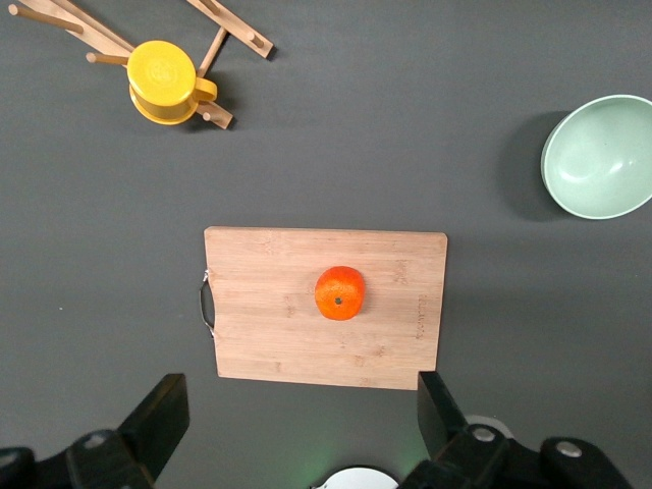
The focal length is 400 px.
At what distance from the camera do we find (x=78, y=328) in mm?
628

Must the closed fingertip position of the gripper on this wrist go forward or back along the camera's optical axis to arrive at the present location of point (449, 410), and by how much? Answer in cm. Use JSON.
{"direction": "back", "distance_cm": 4.5}

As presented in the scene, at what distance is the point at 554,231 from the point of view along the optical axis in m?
0.511

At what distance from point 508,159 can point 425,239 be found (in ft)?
0.471

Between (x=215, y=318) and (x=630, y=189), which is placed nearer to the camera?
(x=630, y=189)

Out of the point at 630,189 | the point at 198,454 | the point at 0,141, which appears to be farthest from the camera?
the point at 198,454

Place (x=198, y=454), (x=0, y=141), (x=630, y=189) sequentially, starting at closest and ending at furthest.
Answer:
(x=630, y=189) < (x=0, y=141) < (x=198, y=454)

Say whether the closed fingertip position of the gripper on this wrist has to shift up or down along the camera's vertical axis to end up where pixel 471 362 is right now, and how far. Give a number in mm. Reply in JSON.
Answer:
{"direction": "down", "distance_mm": 104}

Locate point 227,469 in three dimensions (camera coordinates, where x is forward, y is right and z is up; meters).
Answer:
(0.677, -0.175, -0.381)

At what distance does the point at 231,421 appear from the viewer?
2.123ft

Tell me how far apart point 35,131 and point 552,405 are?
84.2 cm

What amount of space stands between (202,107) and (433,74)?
28.4cm

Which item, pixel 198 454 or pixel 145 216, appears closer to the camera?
pixel 145 216

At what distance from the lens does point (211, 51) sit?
1.585ft

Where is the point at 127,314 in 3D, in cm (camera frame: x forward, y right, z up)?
(61.1, -31.3, -10.2)

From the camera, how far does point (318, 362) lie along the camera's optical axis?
1.928 ft

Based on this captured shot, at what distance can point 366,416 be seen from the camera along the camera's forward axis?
2.027ft

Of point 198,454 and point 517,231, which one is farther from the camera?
point 198,454

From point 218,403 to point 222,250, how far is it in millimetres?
268

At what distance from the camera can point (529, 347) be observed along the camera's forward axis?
1.835 feet

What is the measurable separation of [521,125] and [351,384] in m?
0.423

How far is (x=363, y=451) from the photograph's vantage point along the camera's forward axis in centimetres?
63.8

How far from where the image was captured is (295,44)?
18.95 inches

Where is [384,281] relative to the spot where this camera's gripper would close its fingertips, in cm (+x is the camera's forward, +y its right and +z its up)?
(37.6, 8.6, 1.7)

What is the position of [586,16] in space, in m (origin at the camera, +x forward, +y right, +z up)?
(0.443, 0.290, 0.262)

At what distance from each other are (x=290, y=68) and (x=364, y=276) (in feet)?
0.932

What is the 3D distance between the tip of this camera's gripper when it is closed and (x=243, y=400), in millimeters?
519
